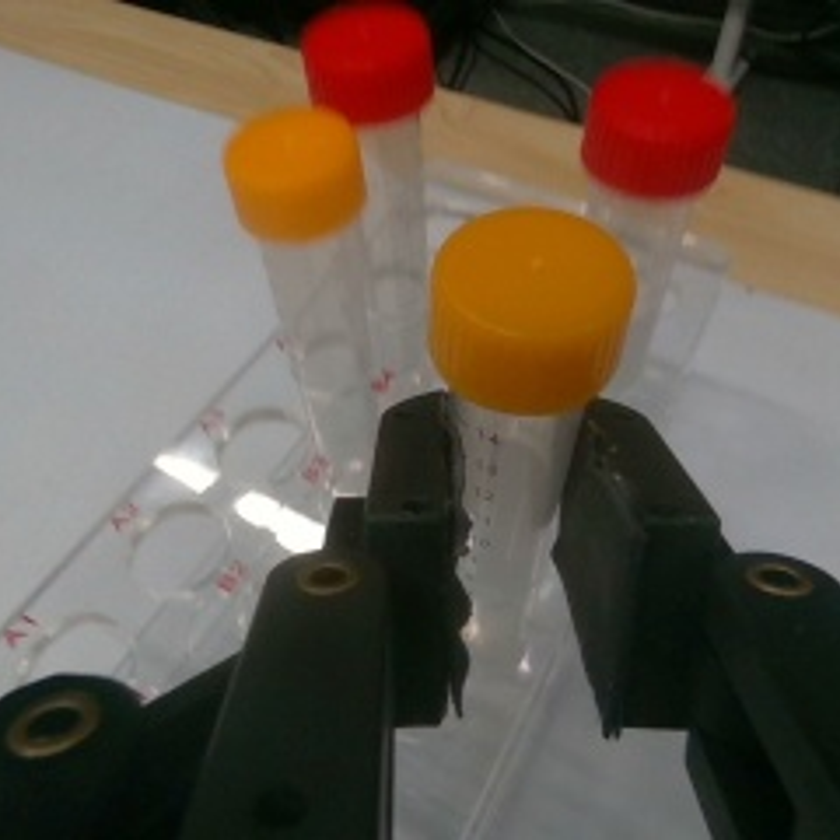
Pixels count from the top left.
- What gripper opening do I need for the orange cap at (533,274) (centimetres)?
- 1.5 centimetres
- Estimate how far the orange-capped tube at (292,159) lies from the orange cap at (533,274) in the physical scene. [centimetres]
- 6.4 centimetres
- Of the orange-capped tube at (292,159) and the orange cap at (533,274), which lies nearer to the camera?
- the orange cap
